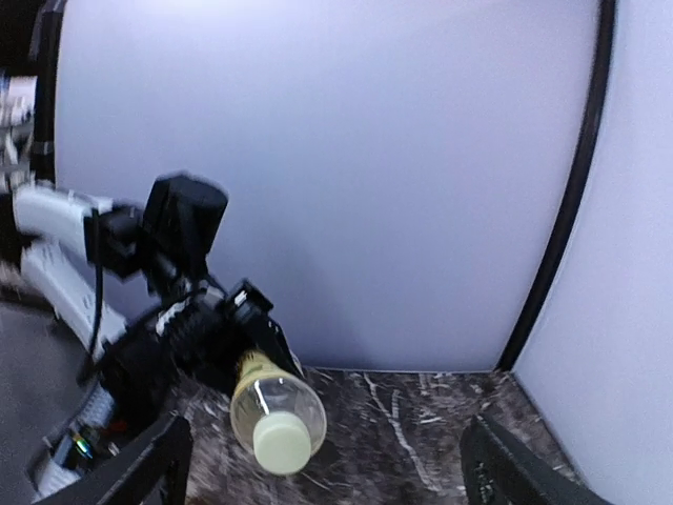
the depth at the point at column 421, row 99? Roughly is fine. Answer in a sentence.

Its depth is about 21in.

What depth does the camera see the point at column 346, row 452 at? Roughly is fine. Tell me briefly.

About 19in from the camera.

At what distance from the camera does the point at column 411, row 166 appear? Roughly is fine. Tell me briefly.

Looks like 23in.

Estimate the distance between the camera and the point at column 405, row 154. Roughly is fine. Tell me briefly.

Looks like 22in.

